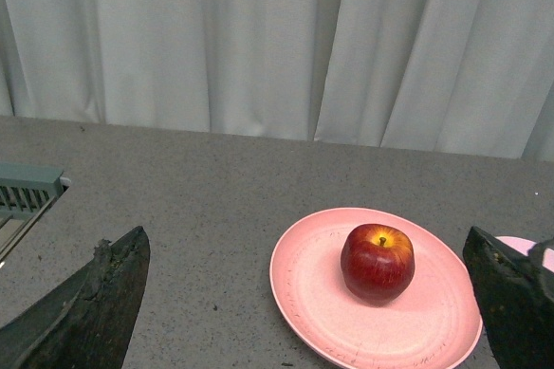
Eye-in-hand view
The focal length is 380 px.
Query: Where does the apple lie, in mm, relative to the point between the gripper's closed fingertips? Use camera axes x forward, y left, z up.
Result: (276, -99, -68)
